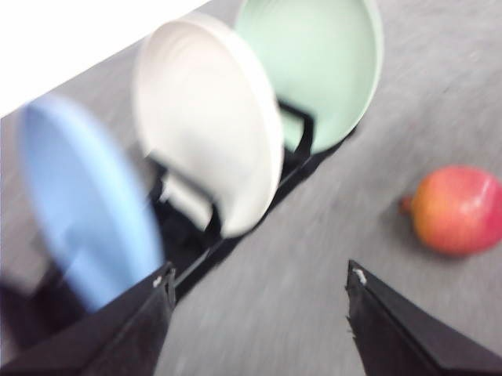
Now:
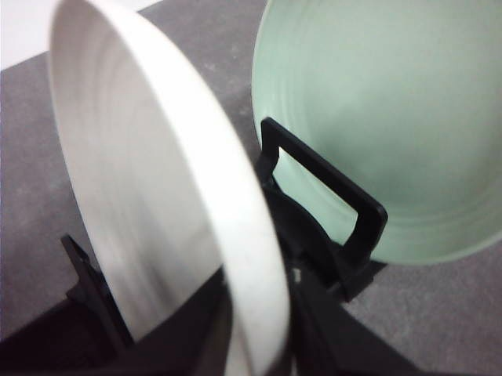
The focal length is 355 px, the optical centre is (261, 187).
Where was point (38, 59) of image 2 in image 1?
[63, 86]
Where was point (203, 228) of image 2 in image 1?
[230, 117]
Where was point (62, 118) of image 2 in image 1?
[137, 93]
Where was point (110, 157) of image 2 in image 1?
[167, 109]
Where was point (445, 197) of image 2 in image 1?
[341, 108]
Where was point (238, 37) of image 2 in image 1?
hidden
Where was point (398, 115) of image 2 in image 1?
[313, 73]
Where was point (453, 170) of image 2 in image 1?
[342, 93]
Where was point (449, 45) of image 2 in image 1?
[328, 33]
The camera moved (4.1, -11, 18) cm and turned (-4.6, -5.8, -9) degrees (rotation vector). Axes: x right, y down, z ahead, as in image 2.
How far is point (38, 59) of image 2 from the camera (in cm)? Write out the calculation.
In image 1: (63, 86)
Lens distortion: small
Without the rotation = (63, 86) rotated by (4.6, 5.8, 9) degrees = (122, 33)
Disparity in x = 122 - 38 = 84 px
Pixels from centre = 122 - 261 = -139 px
Depth = (focal length * move right - pixels from centre * move ahead) / disparity = (355 * 4.1 - (-139) * 18) / 84 = (1455.5 - (-2502)) / 84 = 3957.5 / 84 = 47.1 cm
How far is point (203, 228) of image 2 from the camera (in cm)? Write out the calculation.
In image 1: (230, 117)
Lens distortion: small
Without the rotation = (230, 117) rotated by (4.6, 5.8, 9) degrees = (279, 86)
Disparity in y = 86 - 228 = -142 px
Pixels from centre = 86 - 187 = -101 px
Depth = (focal length * move down - pixels from centre * move ahead) / disparity = (355 * (-11) - (-101) * 18) / (-142) = (-3905 - (-1818)) / (-142) = -2087 / (-142) = 14.7 cm
